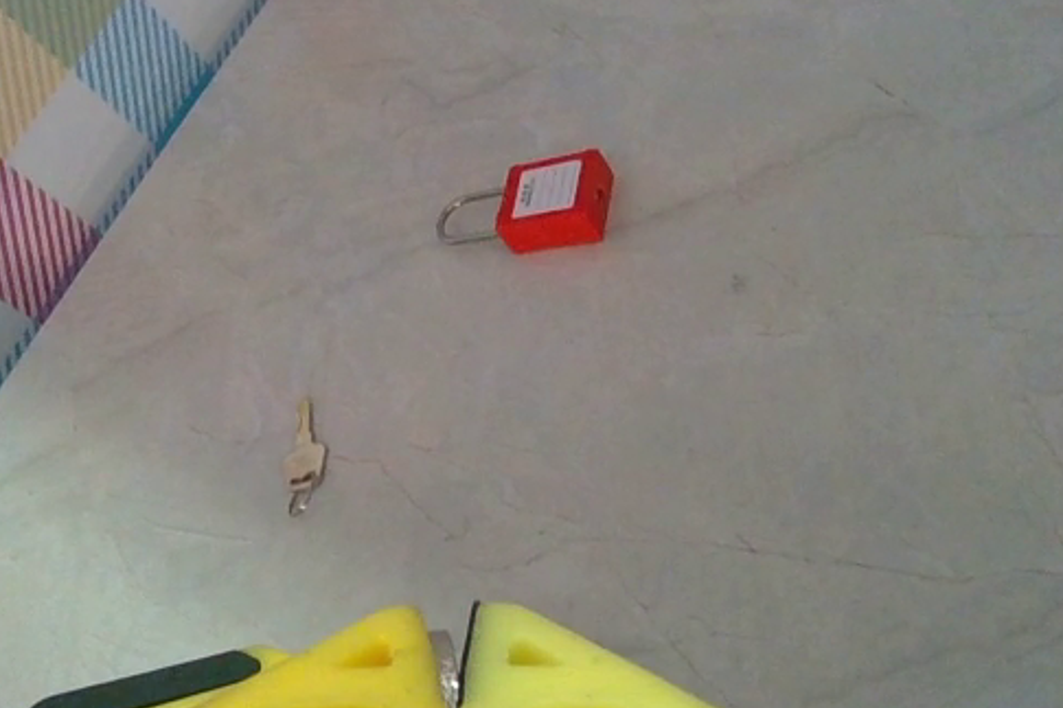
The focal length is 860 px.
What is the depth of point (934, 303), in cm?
28.4
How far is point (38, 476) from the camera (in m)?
0.525
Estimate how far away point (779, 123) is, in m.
0.358
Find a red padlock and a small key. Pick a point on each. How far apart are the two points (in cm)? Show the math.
Red padlock: at (555, 207), depth ≈ 37.4 cm
Small key: at (305, 463), depth ≈ 40.5 cm
Offset in the image plane ≈ 16.2 cm
Depth offset = 40.5 - 37.4 = 3.1 cm
Straight-line distance = sqrt(offset in the image plane^2 + depth offset^2) = sqrt(16.2^2 + 3.1^2) = 16.5 cm
